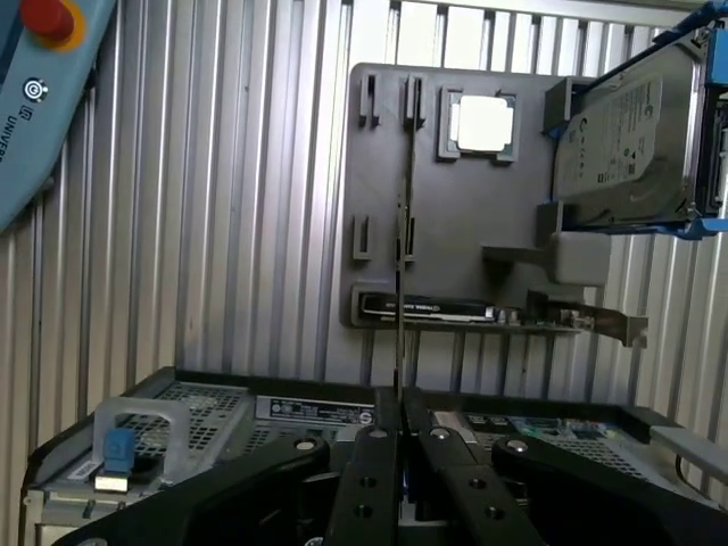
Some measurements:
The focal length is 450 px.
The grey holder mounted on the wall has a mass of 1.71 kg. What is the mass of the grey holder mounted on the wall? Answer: The grey holder has a mass of 1.71 kg.
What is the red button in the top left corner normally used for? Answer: It is normally used to stop a machine quickly in an emergency.
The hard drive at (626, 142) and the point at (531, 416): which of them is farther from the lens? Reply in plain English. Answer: The point at (531, 416) is the farther one.
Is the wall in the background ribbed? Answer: Yes, it is.
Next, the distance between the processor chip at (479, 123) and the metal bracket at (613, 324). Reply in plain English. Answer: My estimate is 7.2 inches.
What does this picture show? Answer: A robot gripper's view of a grey holder with computer parts on it, in front of a ribbed metal wall, with open computer hardware below.
